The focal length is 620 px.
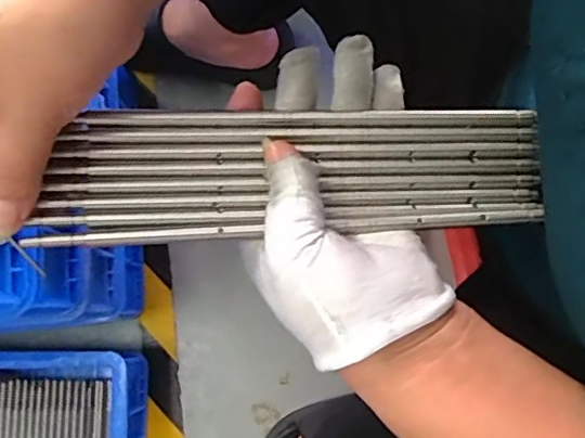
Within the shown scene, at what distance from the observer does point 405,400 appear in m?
0.26

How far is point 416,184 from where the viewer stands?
309 mm

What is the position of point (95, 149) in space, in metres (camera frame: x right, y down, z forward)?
(-0.092, -0.033, 0.288)

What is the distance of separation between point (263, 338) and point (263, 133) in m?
0.45

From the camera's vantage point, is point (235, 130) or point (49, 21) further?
point (235, 130)

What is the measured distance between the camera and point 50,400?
0.66m

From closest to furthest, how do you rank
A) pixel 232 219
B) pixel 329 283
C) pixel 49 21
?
pixel 49 21, pixel 329 283, pixel 232 219

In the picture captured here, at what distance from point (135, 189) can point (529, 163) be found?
0.650 feet

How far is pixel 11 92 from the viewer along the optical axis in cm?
23.6

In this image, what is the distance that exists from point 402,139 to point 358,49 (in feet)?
0.16

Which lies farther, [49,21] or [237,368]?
[237,368]

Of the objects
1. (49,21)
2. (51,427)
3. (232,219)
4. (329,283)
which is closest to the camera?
(49,21)

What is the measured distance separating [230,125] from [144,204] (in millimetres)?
55

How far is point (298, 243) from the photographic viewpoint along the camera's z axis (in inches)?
10.28

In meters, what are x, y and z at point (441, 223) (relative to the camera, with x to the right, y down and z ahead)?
(0.073, 0.002, 0.301)

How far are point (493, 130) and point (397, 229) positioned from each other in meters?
0.07

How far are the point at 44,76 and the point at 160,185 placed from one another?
0.07m

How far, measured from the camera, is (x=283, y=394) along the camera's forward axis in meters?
0.69

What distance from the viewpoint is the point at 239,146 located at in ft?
0.97

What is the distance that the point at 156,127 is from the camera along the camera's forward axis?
292 mm

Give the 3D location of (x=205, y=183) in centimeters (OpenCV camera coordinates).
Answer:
(-4.1, -1.7, 29.3)

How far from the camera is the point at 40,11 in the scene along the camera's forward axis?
0.746 ft

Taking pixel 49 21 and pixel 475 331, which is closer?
pixel 49 21
